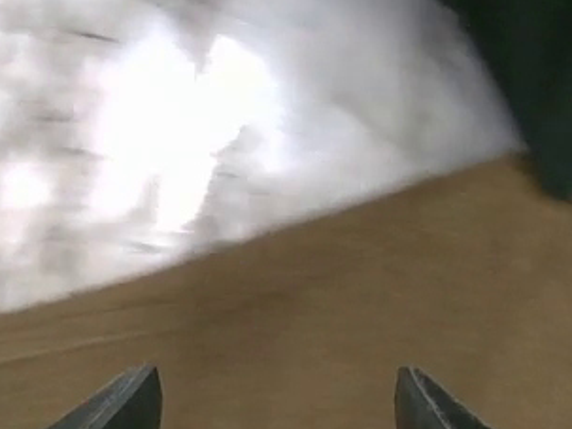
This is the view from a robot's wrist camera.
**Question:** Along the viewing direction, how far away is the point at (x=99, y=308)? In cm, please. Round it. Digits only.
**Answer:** 25

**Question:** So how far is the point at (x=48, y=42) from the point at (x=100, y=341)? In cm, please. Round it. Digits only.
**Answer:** 11

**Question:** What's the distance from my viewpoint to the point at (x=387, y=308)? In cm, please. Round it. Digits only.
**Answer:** 26

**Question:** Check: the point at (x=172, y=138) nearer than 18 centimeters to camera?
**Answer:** Nope.

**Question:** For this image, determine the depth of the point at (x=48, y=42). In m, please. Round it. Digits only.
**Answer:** 0.27

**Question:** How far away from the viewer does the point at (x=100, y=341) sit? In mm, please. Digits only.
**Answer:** 250

